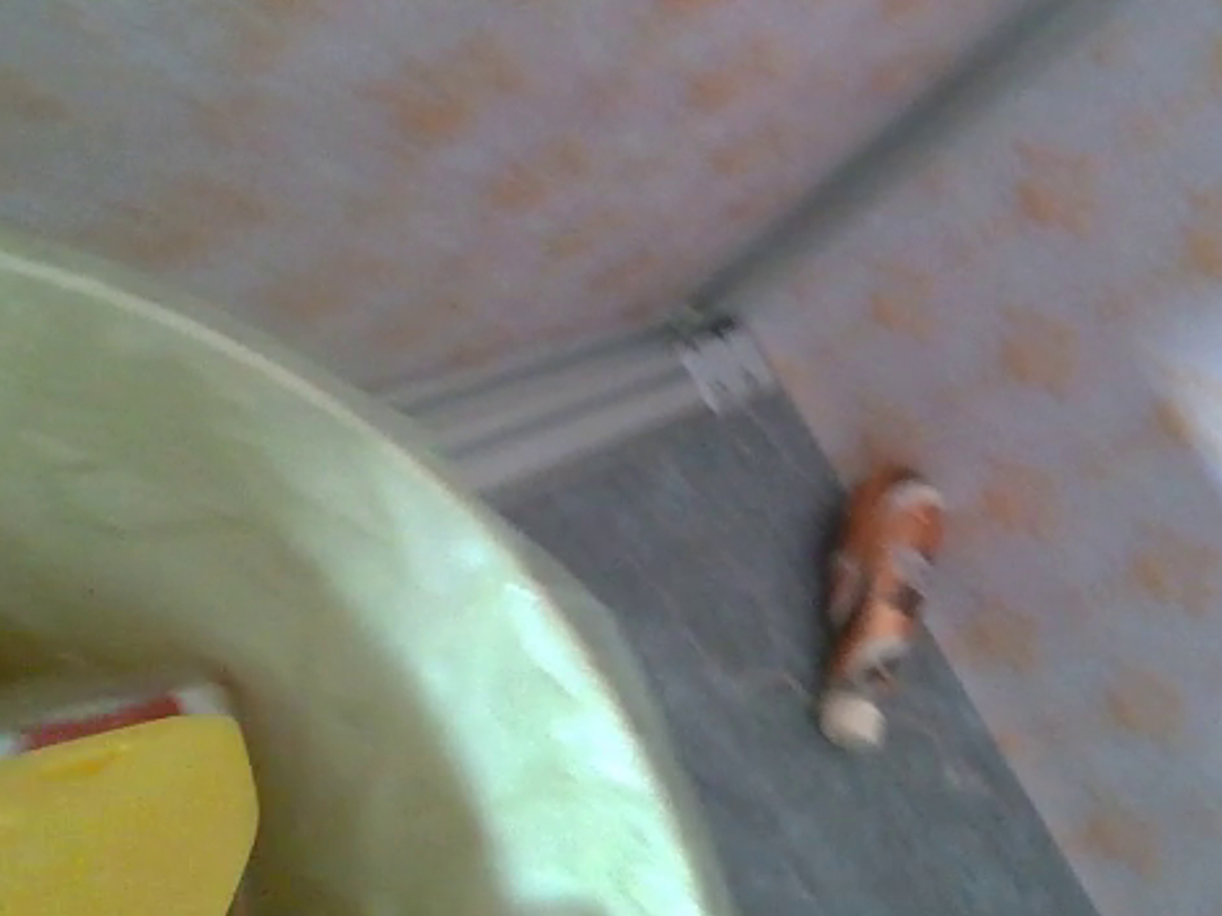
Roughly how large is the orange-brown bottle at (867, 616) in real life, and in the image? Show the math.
Actual size ≈ 16.8 cm
Edge pixels: (834, 741), (907, 471)
Size in the image = √((907 - 834)² + (741 - 471)²) = 280 px
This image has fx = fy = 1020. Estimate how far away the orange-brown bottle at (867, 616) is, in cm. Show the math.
Depth = focal length × actual size / size in the image = 1020 × 16.8 / 280 = 61.2 cm
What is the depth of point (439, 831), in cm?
21.1
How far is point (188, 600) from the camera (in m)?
0.20
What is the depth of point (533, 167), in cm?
41.3
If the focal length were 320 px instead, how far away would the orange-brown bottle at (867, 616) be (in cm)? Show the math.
Depth = focal length × actual size / size in the image = 320 × 16.8 / 280 = 19.2 cm
